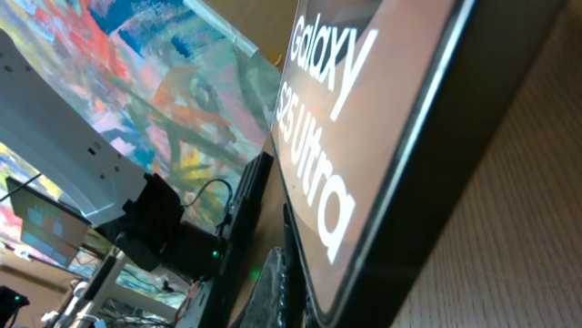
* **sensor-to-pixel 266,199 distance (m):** 0.453
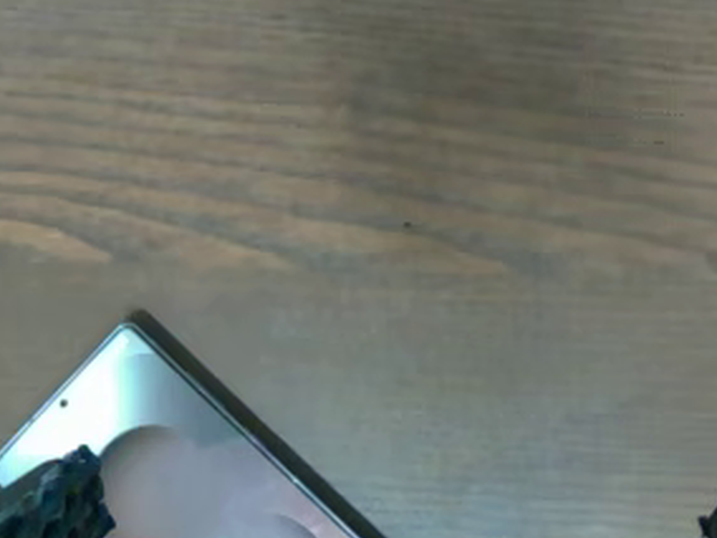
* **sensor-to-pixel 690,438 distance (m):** 0.310
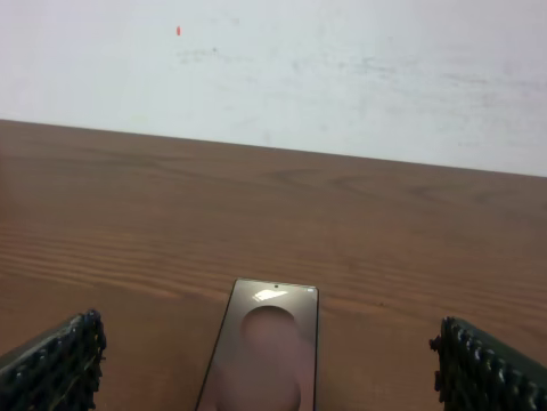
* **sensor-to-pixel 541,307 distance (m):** 0.348
